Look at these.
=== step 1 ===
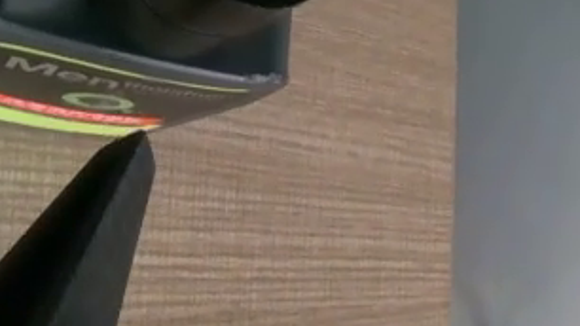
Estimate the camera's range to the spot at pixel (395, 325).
272 mm
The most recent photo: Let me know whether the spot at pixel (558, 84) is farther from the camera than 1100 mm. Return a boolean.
True
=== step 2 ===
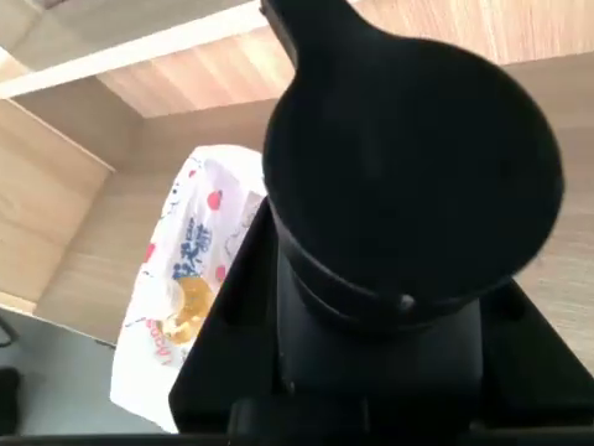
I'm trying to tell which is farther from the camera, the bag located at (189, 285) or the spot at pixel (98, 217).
The spot at pixel (98, 217)
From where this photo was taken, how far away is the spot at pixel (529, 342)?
78 mm
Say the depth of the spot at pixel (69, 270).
789 mm
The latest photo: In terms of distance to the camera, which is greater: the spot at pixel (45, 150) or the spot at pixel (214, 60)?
The spot at pixel (45, 150)
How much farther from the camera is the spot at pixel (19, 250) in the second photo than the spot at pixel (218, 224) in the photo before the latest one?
535 mm
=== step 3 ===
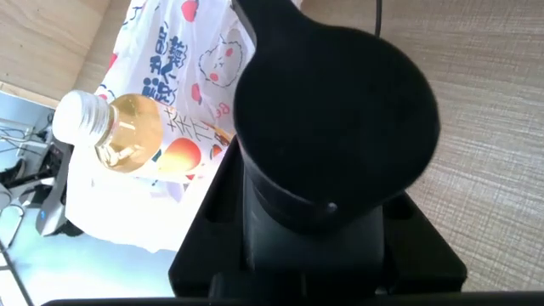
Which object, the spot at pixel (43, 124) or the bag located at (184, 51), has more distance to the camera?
The spot at pixel (43, 124)
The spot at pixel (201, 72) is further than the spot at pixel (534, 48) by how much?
156 mm
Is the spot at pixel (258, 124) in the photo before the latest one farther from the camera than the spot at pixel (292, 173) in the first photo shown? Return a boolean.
True
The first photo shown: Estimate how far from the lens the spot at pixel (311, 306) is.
249 mm
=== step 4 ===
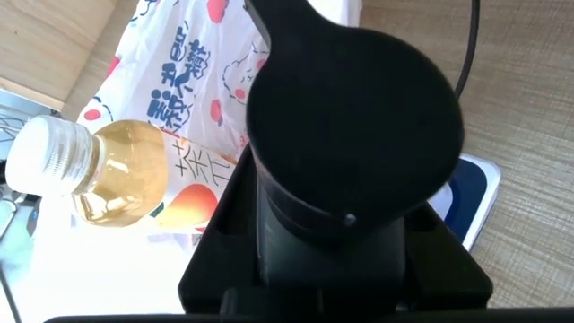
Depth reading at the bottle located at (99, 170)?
156 mm
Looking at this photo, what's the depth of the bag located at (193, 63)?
304 mm
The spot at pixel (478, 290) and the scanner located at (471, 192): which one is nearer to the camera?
The spot at pixel (478, 290)
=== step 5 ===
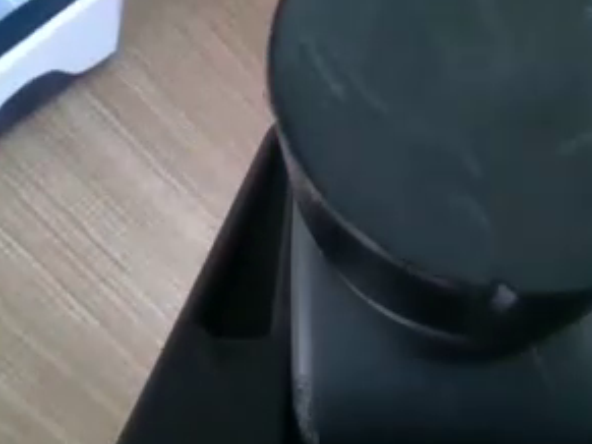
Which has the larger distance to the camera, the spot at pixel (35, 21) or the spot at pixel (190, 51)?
The spot at pixel (190, 51)
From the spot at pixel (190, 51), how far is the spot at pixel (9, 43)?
104 mm
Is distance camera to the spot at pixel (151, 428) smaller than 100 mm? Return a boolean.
True
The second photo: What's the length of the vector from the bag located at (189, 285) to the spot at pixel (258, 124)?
393 mm
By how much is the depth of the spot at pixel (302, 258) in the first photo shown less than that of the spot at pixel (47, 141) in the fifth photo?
48 mm
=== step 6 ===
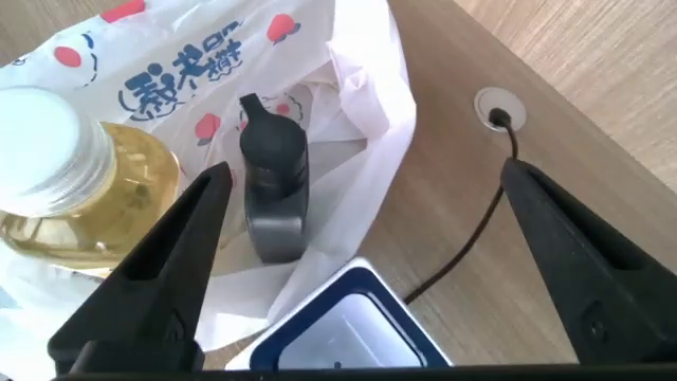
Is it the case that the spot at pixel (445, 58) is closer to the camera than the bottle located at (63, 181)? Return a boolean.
False
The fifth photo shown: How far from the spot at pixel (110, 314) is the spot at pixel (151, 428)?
220 mm
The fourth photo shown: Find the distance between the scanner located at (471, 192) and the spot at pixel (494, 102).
78 mm
